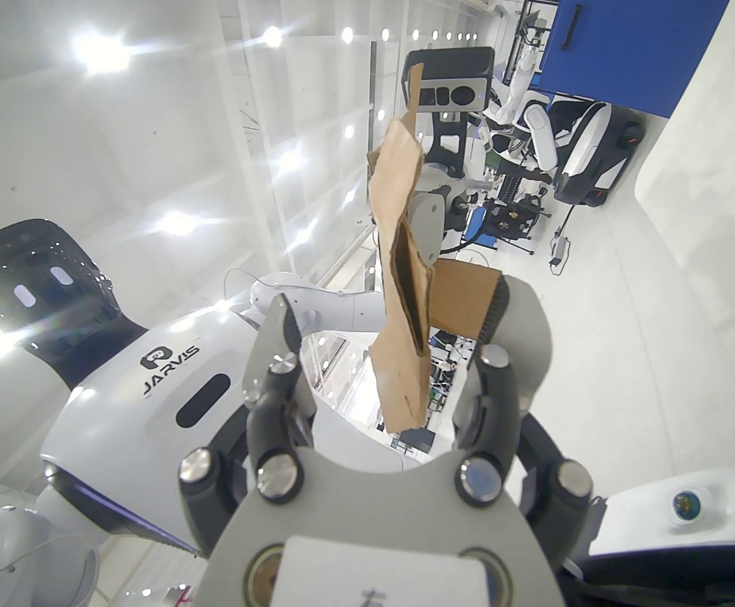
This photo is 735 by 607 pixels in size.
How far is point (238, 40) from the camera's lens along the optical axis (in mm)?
3203

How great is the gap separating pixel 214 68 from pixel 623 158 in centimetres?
417.6

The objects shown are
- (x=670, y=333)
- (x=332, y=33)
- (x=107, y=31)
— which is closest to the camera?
(x=670, y=333)

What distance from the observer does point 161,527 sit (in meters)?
0.267

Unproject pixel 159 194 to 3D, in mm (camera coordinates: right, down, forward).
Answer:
(-2593, -1181, 3204)

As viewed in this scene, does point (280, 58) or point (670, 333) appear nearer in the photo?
point (670, 333)

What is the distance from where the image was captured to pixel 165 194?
3.250 meters

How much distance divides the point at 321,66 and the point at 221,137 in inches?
80.60

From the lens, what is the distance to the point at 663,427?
64.3 centimetres

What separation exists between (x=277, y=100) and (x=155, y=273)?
9.697ft

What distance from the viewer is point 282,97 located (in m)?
3.931

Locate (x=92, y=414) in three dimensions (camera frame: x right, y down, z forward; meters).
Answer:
(-0.299, 0.131, 0.269)

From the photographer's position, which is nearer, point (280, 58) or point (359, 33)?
point (280, 58)

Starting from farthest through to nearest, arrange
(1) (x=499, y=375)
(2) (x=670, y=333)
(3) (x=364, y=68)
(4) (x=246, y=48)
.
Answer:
(3) (x=364, y=68) → (4) (x=246, y=48) → (2) (x=670, y=333) → (1) (x=499, y=375)

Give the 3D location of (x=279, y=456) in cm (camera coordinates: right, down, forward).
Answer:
(-2.2, 3.9, 6.3)

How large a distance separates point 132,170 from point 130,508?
12.939 ft

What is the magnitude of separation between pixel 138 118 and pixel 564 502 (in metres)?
4.215

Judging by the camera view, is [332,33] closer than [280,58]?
No

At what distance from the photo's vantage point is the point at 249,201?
412.2 cm

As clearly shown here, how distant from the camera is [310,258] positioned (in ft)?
18.801

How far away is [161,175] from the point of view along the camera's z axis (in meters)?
3.148

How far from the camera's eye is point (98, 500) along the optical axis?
0.254 metres

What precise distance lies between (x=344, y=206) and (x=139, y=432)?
6047 millimetres
